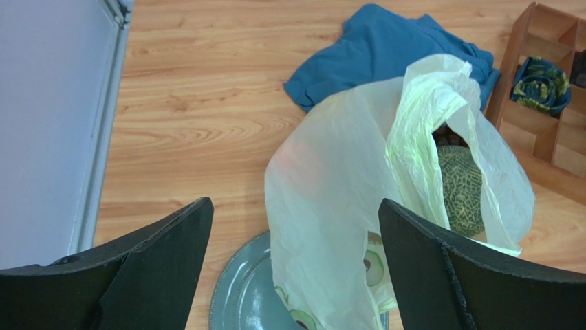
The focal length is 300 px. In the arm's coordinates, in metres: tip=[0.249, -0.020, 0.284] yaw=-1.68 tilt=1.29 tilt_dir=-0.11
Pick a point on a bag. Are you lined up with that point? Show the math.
Bag: at (340, 168)
Spot straight below the gripper: (291, 250)
Error right in the picture ≈ 0.049 m
Error up in the picture ≈ 0.083 m
Picture right, in the arm's axes = (cos(yaw), sin(yaw)) = (cos(-1.68), sin(-1.68)) = (-0.109, -0.994)
Picture up, in the arm's axes = (-sin(yaw), cos(yaw)) = (0.994, -0.109)
Move = error right · picture right + error up · picture up = 0.049 · (-0.109, -0.994) + 0.083 · (0.994, -0.109) = (0.077, -0.058) m
Target = tip + move = (0.249, -0.020) + (0.077, -0.058) = (0.326, -0.078) m
Distance to move = √(0.077² + (-0.058)²) = 0.096 m
Lined up (within 0.02 m)? 0.096 ≥ 0.02, so no
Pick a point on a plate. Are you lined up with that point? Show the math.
Plate: at (247, 307)
Spot straight below the gripper: (291, 250)
Error right in the picture ≈ -0.054 m
Error up in the picture ≈ -0.056 m
Picture right, in the arm's axes = (cos(yaw), sin(yaw)) = (cos(-1.68), sin(-1.68)) = (-0.109, -0.994)
Picture up, in the arm's axes = (-sin(yaw), cos(yaw)) = (0.994, -0.109)
Move = error right · picture right + error up · picture up = -0.054 · (-0.109, -0.994) + (-0.056) · (0.994, -0.109) = (-0.050, 0.060) m
Target = tip + move = (0.249, -0.020) + (-0.050, 0.060) = (0.199, 0.040) m
Distance to move = √((-0.050)² + 0.060²) = 0.078 m
Lined up (within 0.02 m)? 0.078 ≥ 0.02, so no
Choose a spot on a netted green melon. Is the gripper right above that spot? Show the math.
Netted green melon: at (461, 172)
Spot straight below the gripper: (291, 250)
Error right in the picture ≈ 0.190 m
Error up in the picture ≈ 0.090 m
Picture right, in the arm's axes = (cos(yaw), sin(yaw)) = (cos(-1.68), sin(-1.68)) = (-0.109, -0.994)
Picture up, in the arm's axes = (-sin(yaw), cos(yaw)) = (0.994, -0.109)
Move = error right · picture right + error up · picture up = 0.190 · (-0.109, -0.994) + 0.090 · (0.994, -0.109) = (0.069, -0.199) m
Target = tip + move = (0.249, -0.020) + (0.069, -0.199) = (0.318, -0.219) m
Distance to move = √(0.069² + (-0.199)²) = 0.211 m
Lined up (within 0.02 m)? 0.211 ≥ 0.02, so no
